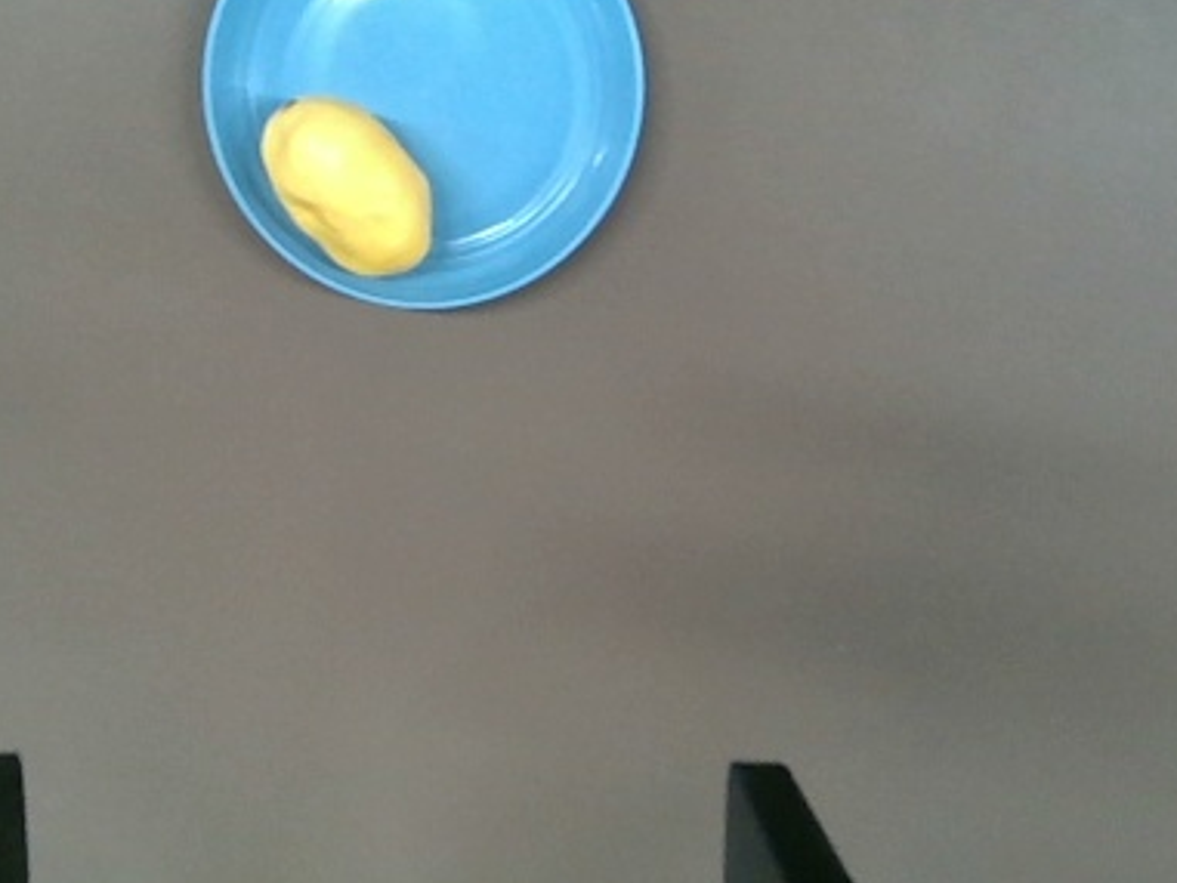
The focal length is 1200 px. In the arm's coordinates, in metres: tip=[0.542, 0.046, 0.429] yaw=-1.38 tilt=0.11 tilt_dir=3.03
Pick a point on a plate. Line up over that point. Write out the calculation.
Plate: at (489, 41)
Where the gripper would land: (462, 283)
Error right in the picture ≈ 0.015 m
Error up in the picture ≈ 0.112 m
Picture right, in the arm's axes = (cos(yaw), sin(yaw)) = (cos(-1.38), sin(-1.38)) = (0.190, -0.982)
Picture up, in the arm's axes = (-sin(yaw), cos(yaw)) = (0.982, 0.190)
Move = error right × picture right + error up × picture up = 0.015 × (0.190, -0.982) + 0.112 × (0.982, 0.190) = (0.113, 0.007) m
Goal = tip + move = (0.542, 0.046) + (0.113, 0.007) = (0.655, 0.053) m
Distance to move = √(0.113² + 0.007²) = 0.113 m
Lined up to begin with (within 0.02 m)? 0.113 ≥ 0.02, so no
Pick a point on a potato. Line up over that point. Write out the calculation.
Potato: at (350, 189)
Where the gripper would land: (462, 283)
Error right in the picture ≈ -0.046 m
Error up in the picture ≈ 0.050 m
Picture right, in the arm's axes = (cos(yaw), sin(yaw)) = (cos(-1.38), sin(-1.38)) = (0.190, -0.982)
Picture up, in the arm's axes = (-sin(yaw), cos(yaw)) = (0.982, 0.190)
Move = error right × picture right + error up × picture up = -0.046 × (0.190, -0.982) + 0.050 × (0.982, 0.190) = (0.040, 0.055) m
Goal = tip + move = (0.542, 0.046) + (0.040, 0.055) = (0.582, 0.101) m
Distance to move = √(0.040² + 0.055²) = 0.068 m
Lined up to begin with (within 0.02 m)? 0.068 ≥ 0.02, so no
